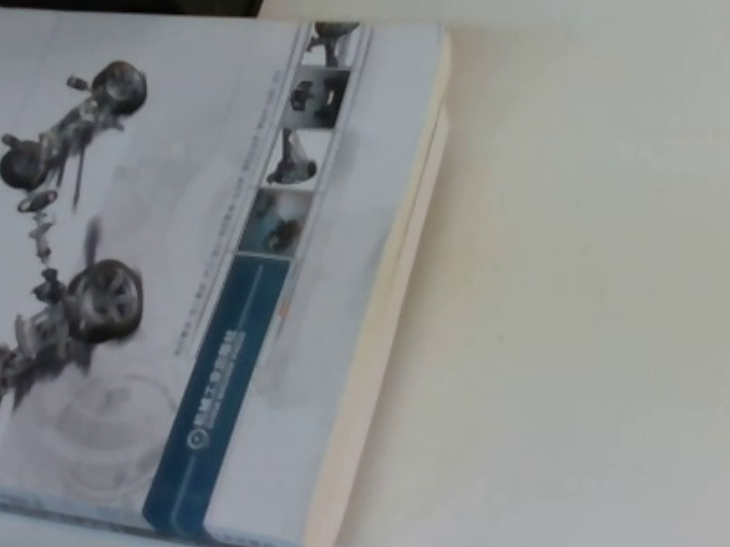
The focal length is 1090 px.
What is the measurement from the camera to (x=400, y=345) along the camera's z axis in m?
0.39

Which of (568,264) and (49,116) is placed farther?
(49,116)

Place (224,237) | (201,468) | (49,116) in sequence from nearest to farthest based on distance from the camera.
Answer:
(201,468)
(224,237)
(49,116)

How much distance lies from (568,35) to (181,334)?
0.20m

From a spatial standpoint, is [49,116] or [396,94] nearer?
[396,94]

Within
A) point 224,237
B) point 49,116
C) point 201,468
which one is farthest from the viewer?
point 49,116

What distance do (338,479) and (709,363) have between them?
12.9 centimetres

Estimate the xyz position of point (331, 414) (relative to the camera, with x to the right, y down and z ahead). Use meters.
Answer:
(-0.010, 0.043, 0.337)

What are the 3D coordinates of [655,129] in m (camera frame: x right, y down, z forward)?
(0.109, -0.055, 0.411)

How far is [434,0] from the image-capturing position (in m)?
0.47

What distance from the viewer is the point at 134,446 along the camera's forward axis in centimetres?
34.9

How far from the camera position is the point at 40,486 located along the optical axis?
351 millimetres

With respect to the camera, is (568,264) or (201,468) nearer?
(201,468)

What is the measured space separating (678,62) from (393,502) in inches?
8.00

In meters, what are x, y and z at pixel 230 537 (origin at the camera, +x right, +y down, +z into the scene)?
(-0.041, 0.080, 0.333)

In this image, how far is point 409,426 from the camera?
1.234ft

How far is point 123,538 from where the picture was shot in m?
0.38

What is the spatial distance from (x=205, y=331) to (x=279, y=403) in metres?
0.04

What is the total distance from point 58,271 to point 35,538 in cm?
9.4

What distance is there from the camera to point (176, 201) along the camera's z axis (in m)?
0.39

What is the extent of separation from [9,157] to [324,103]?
0.12m

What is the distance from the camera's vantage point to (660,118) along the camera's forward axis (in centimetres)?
41.3

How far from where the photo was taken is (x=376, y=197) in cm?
37.1
